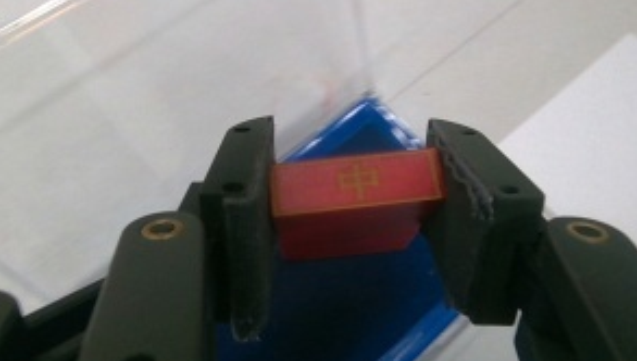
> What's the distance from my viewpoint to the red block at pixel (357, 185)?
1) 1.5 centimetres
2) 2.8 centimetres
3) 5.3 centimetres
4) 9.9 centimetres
4
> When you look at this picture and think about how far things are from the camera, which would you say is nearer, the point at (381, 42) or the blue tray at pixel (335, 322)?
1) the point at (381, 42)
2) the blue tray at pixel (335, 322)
2
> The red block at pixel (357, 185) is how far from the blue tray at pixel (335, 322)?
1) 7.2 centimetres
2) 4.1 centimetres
1
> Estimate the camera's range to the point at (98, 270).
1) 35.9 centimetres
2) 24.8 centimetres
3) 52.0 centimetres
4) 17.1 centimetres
4
